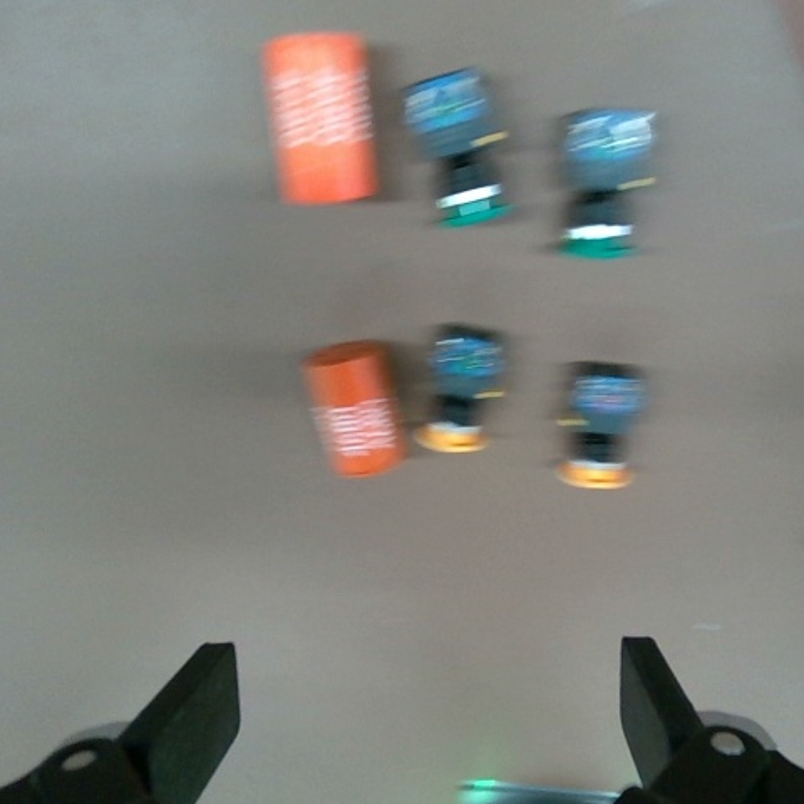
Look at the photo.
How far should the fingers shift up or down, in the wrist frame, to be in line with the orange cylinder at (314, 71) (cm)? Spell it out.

Up: twenty-two centimetres

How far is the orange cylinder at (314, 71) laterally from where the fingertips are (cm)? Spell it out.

Left: seven centimetres

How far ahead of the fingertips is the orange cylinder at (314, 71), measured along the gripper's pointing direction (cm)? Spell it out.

Eighteen centimetres

